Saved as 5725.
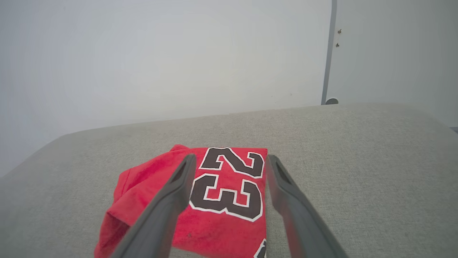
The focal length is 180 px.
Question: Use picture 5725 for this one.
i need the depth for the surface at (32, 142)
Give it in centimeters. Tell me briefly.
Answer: Depth: 93.9 cm.

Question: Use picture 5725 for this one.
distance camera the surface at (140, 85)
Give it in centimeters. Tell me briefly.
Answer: Depth: 67.1 cm.

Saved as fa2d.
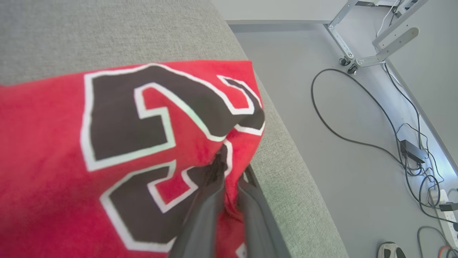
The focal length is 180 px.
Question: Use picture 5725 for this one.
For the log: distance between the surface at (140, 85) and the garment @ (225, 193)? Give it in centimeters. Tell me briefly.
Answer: About 62.2 cm apart.

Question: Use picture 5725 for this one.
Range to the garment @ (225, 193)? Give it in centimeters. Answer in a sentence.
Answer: It's roughly 19.9 cm from the lens.

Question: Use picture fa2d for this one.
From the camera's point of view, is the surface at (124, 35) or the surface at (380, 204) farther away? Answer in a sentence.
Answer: The surface at (380, 204) is the farther one.

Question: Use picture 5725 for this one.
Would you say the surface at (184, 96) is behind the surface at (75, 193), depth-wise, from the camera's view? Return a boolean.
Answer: True

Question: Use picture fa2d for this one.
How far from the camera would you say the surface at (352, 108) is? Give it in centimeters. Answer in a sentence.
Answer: The depth is 53.7 cm.

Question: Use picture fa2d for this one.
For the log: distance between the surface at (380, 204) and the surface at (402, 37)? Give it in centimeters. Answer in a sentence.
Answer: I'd say 52.7 cm.

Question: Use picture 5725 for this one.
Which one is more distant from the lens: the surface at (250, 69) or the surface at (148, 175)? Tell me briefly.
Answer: The surface at (250, 69), I'd say.

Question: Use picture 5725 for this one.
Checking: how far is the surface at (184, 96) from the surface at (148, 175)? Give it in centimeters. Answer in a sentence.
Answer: It comes to 45.9 cm.

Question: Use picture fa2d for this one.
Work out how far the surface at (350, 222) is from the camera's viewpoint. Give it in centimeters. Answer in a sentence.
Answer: Its depth is about 40.6 cm.

